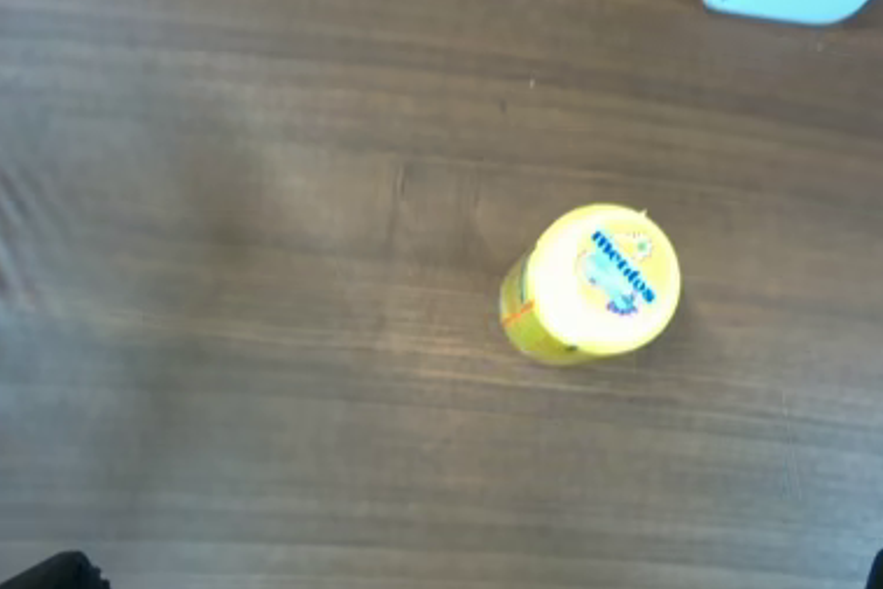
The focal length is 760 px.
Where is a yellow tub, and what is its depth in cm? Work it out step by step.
Location: (589, 295)
Opposite edges: (573, 211), (602, 355)
Span in the image = √((602 - 573)² + (355 - 211)²) = 147 px
Actual span ≈ 5.5 cm
Depth = focal length × actual span / span in the image = 760 × 5.5 / 147 = 28.4 cm
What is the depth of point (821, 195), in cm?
40.3
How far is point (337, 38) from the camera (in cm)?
37.3
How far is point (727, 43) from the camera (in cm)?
40.6
